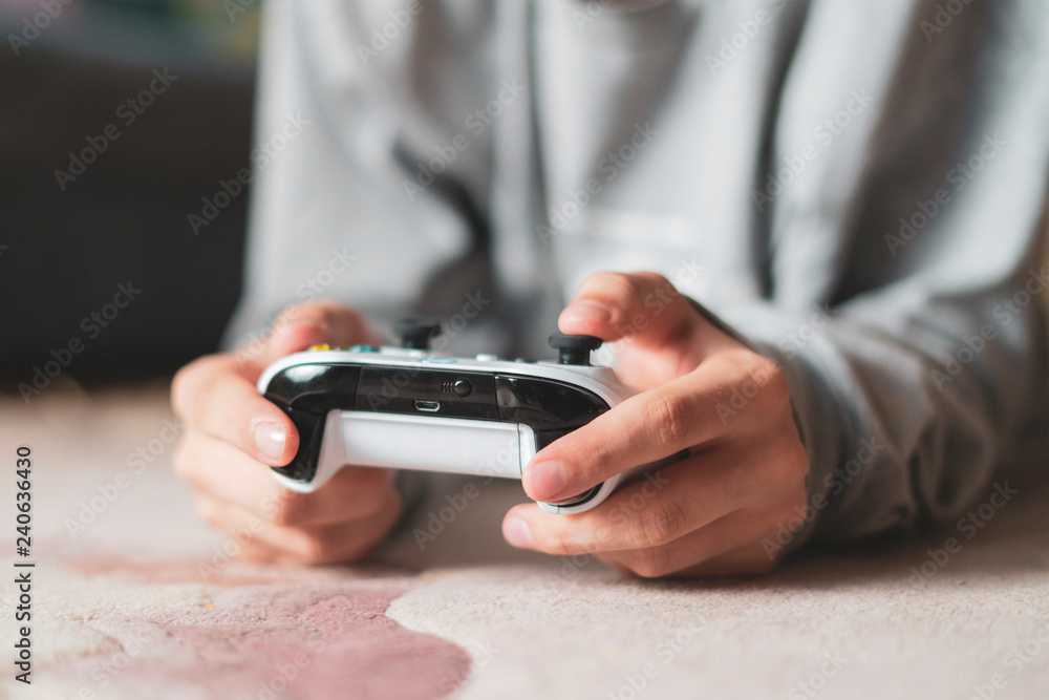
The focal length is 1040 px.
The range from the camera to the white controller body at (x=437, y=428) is 394 mm.
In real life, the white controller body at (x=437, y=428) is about 154 mm long.
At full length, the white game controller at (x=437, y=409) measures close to 139 mm.
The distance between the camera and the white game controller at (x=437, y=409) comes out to 390 mm.
